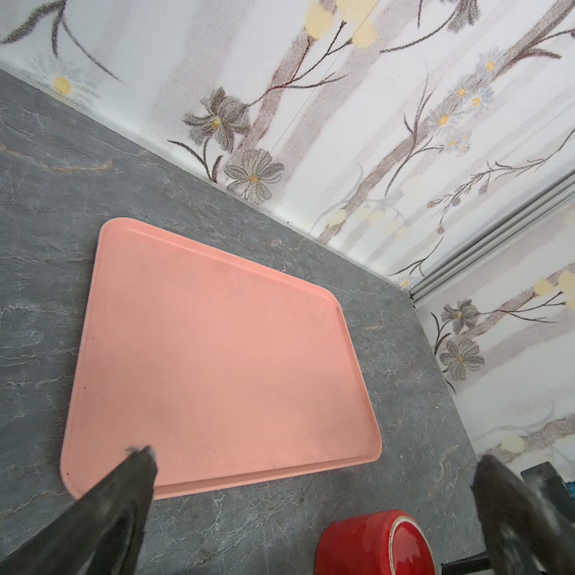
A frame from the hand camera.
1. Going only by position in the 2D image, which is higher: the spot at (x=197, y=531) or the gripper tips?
The gripper tips.
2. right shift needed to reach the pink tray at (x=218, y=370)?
No.
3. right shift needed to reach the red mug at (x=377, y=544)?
Yes.
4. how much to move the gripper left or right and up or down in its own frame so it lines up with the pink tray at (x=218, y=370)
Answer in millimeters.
101 millimeters to the left, then 149 millimeters down.
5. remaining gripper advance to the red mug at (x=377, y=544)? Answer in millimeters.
99 millimeters.
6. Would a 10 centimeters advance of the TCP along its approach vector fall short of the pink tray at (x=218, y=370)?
Yes.
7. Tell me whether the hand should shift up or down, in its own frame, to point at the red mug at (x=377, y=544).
Down.
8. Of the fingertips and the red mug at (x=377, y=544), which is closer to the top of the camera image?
The fingertips.
